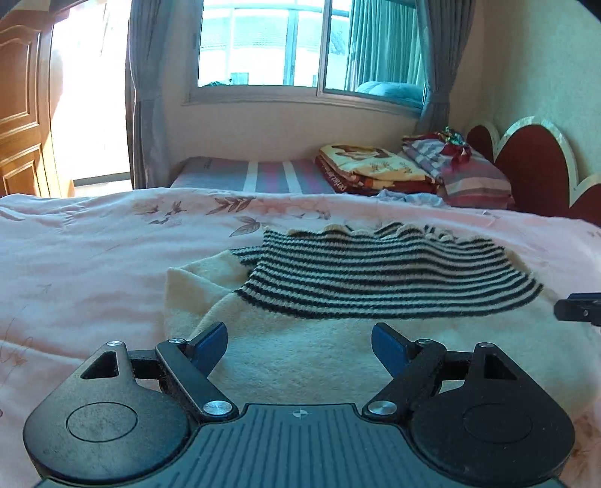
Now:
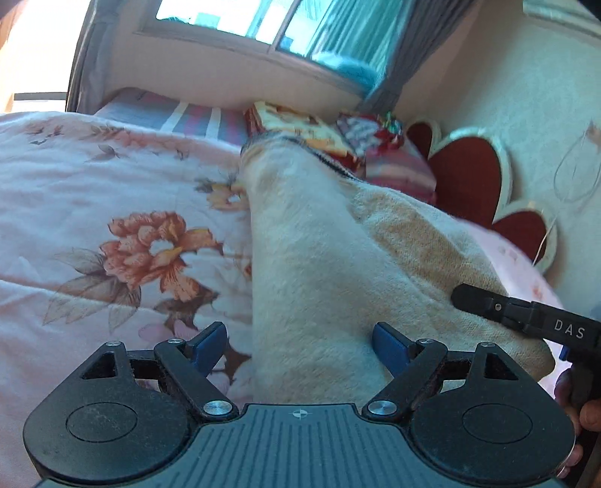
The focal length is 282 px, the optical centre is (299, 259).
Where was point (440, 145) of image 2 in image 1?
[501, 144]
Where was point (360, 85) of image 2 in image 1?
[411, 105]
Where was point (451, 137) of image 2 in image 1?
[508, 133]
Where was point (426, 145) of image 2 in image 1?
[489, 147]
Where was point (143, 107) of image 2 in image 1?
[216, 173]
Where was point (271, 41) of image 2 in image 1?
[315, 84]
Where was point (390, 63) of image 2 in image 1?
[430, 75]
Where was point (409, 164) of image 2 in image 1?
[484, 172]
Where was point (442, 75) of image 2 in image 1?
[478, 73]
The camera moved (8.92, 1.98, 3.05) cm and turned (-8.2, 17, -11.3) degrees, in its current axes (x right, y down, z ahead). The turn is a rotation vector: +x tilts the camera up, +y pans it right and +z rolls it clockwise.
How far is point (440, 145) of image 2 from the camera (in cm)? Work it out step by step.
Same point in image 1: (501, 144)
Lens distortion: too large to triangulate
Estimated depth ≈ 153.7 cm
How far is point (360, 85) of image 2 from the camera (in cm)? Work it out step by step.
Same point in image 1: (411, 105)
Lens distortion: too large to triangulate
Estimated depth ≈ 166.4 cm
